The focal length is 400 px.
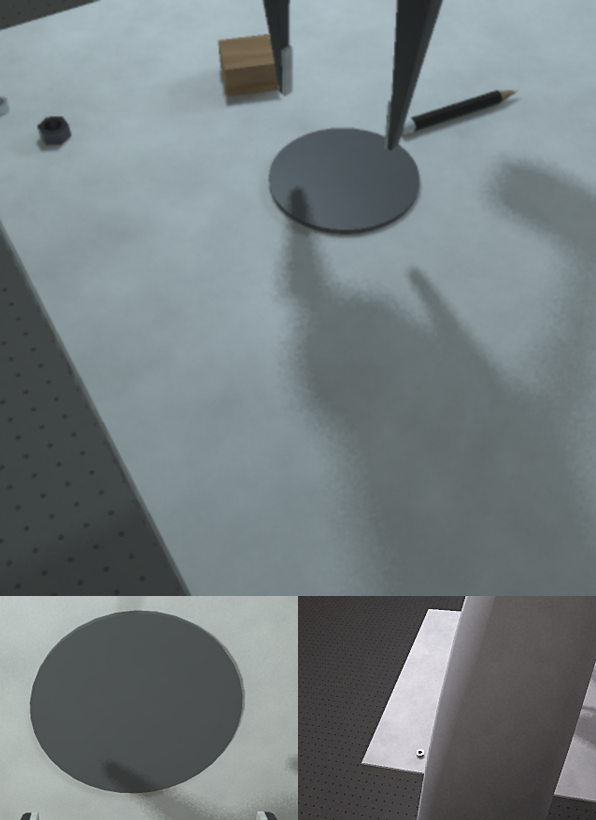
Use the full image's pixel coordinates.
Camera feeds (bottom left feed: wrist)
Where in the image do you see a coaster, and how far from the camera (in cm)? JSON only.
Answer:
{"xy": [136, 702], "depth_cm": 18.5}

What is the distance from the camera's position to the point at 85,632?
164 millimetres

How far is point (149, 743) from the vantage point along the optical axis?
19.9 centimetres

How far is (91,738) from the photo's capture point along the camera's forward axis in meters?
0.194

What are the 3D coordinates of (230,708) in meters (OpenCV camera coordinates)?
(0.039, 0.000, 0.192)

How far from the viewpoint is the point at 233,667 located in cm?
18.0

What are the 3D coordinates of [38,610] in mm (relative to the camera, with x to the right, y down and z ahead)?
(-47, -41, 161)

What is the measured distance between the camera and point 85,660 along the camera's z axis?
0.171 meters

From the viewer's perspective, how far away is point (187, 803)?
22.9cm

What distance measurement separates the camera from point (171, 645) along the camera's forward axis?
0.171 m

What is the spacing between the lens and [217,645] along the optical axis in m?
0.174
